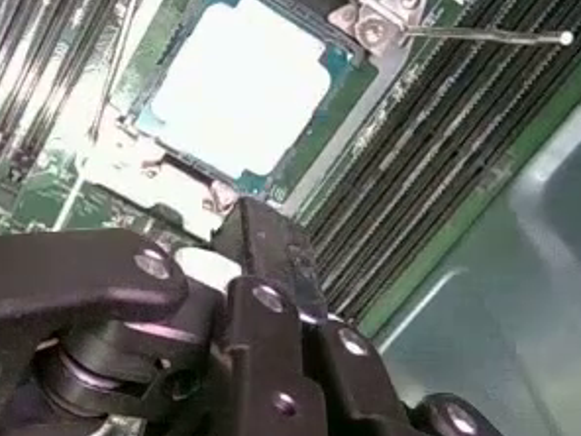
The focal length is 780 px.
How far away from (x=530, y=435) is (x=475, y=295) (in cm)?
5.0

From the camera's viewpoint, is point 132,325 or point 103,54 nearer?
point 132,325

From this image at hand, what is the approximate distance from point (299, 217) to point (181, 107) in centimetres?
4.8

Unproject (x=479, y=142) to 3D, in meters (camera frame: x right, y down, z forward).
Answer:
(0.052, -0.020, 0.227)

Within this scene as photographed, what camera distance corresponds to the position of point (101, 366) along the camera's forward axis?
0.102 meters

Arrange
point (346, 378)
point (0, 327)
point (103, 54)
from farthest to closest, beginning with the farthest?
point (103, 54) > point (346, 378) > point (0, 327)

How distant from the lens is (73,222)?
23.0 centimetres

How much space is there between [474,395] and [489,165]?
0.213 feet

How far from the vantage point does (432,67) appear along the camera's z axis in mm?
217

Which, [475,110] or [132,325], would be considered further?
[475,110]

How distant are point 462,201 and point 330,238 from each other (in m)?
0.039

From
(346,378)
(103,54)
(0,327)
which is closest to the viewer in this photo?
(0,327)

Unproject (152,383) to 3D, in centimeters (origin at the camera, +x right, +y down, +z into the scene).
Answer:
(-1.9, 2.3, 10.6)

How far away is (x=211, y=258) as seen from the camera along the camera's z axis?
0.463 feet

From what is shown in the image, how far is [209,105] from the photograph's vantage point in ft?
0.694

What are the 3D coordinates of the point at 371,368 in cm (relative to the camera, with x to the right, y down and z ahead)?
(1.2, 2.3, 12.0)

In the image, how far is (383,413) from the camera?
0.356 feet

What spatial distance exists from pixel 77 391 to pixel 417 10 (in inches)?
5.71

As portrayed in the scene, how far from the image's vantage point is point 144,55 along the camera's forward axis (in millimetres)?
208

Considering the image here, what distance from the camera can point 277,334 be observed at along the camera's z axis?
0.105 metres

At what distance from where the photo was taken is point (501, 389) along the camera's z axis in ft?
0.696
